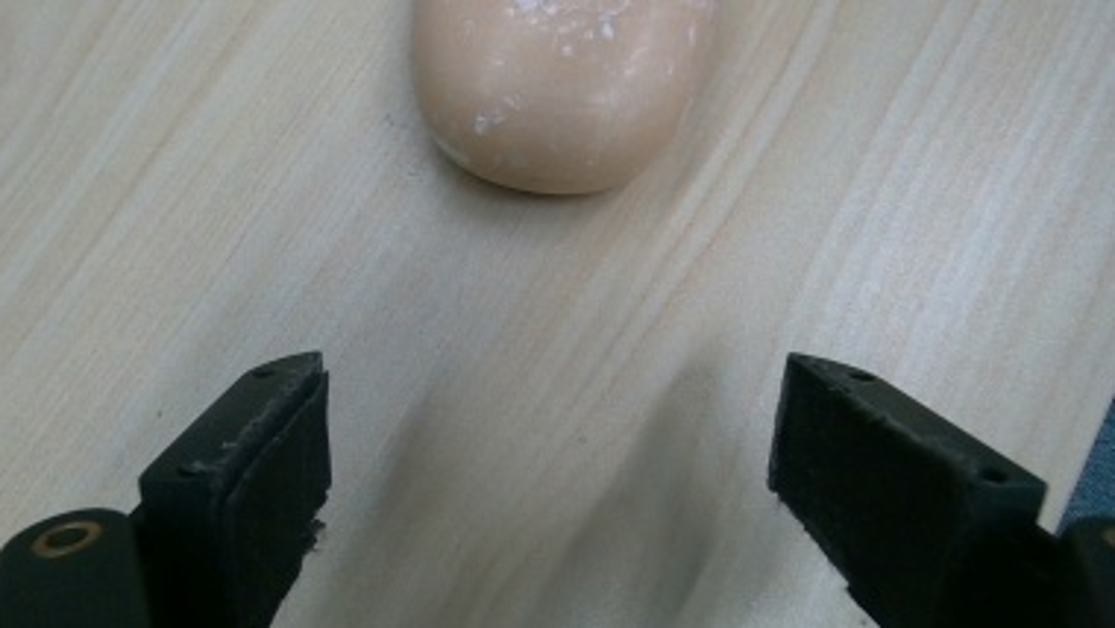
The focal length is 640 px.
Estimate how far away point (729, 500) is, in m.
0.12
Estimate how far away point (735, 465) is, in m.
0.12
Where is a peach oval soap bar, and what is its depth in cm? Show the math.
Pixel: (558, 80)
Edge pixels: (418, 96), (691, 96)
Size in the image = 691 - 418 = 273 px
Physical size ≈ 5.2 cm
Depth = focal length × physical size / size in the image = 640 × 5.2 / 273 = 12.2 cm
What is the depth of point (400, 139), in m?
0.14
